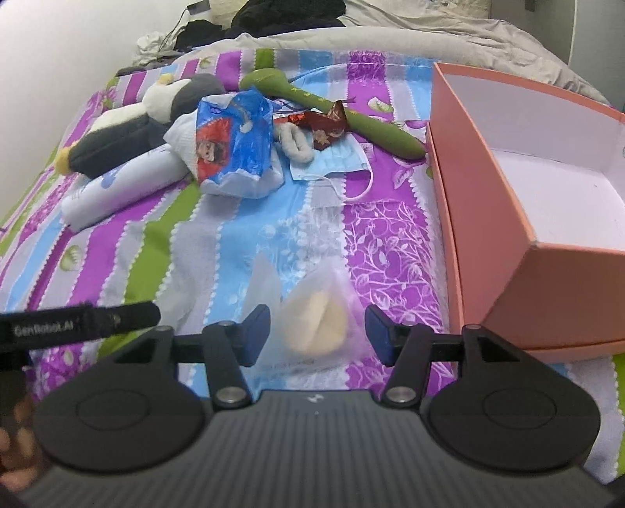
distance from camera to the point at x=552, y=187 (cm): 27.8
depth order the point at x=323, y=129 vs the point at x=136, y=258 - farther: point at x=323, y=129
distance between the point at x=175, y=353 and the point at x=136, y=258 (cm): 23.5
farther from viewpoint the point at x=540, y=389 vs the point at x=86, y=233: point at x=86, y=233
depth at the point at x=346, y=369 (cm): 17.8
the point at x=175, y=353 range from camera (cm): 8.3
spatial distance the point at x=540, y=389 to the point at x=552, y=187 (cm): 35.4
